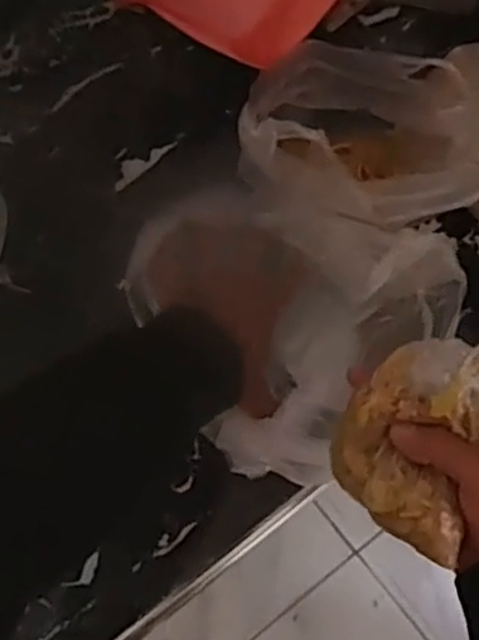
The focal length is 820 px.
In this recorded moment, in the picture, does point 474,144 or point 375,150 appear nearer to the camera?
point 474,144

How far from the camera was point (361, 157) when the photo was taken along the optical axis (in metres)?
0.745

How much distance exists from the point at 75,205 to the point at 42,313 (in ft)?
0.351

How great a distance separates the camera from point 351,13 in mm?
808

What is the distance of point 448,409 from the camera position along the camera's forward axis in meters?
0.472

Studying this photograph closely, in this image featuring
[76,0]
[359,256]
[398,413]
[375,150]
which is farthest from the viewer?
[76,0]

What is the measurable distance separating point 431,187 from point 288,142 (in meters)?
0.124

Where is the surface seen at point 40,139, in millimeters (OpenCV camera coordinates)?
(-192, -174, 785)

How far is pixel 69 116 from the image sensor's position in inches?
31.35

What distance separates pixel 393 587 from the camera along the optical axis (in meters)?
1.365

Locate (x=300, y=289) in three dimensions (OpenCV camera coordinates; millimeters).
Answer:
(49, -24, 656)

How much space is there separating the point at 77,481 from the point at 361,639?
3.446ft

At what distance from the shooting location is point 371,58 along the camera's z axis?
71.0 cm

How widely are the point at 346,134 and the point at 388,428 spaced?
0.351 m

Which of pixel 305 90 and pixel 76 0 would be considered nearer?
pixel 305 90

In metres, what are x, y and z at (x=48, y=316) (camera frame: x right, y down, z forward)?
(-0.178, -0.003, 0.755)

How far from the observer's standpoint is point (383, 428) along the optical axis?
1.599ft

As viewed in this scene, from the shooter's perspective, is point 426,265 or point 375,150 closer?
point 426,265

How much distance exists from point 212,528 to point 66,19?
0.528 meters

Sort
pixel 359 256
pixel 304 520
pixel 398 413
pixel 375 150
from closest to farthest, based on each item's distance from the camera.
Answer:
pixel 398 413 → pixel 359 256 → pixel 375 150 → pixel 304 520

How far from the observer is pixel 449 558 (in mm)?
466

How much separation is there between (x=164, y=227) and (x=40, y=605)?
1.033 feet

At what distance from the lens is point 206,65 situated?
804mm
